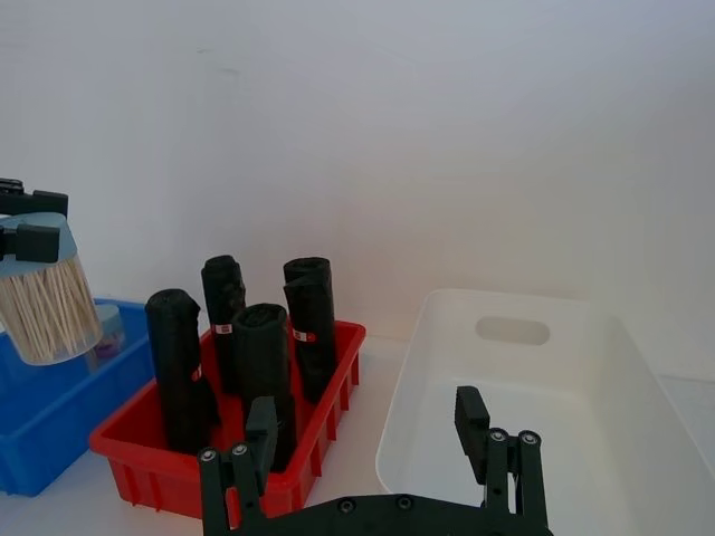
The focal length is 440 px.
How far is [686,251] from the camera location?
47.2 cm

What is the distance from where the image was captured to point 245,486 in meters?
0.131

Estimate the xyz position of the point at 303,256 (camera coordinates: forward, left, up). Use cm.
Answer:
(61.4, 7.3, 1.7)

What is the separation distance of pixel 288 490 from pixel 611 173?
44.0cm

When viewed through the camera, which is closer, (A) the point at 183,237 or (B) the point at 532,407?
(B) the point at 532,407

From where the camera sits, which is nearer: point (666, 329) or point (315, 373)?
point (315, 373)

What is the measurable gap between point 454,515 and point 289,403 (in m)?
0.278

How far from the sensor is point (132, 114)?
23.73 inches

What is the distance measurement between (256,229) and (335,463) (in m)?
0.336

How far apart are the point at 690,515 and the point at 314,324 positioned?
0.320 m

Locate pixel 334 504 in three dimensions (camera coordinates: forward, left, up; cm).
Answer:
(11.2, 0.5, -6.1)

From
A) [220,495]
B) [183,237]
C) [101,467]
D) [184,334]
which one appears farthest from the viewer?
[183,237]

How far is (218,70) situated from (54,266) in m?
0.399

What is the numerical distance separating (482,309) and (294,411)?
236 millimetres

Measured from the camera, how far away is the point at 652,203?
0.464 metres

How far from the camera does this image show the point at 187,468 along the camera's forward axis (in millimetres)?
324

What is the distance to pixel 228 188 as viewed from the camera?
606 millimetres

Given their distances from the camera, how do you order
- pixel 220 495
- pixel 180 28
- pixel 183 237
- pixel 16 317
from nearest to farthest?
1. pixel 220 495
2. pixel 16 317
3. pixel 180 28
4. pixel 183 237

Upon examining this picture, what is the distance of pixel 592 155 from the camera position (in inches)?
18.25

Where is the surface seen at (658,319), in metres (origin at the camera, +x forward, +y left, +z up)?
(0.509, -0.353, -0.060)

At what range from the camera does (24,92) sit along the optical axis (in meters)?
0.637

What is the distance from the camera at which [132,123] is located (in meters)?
0.608
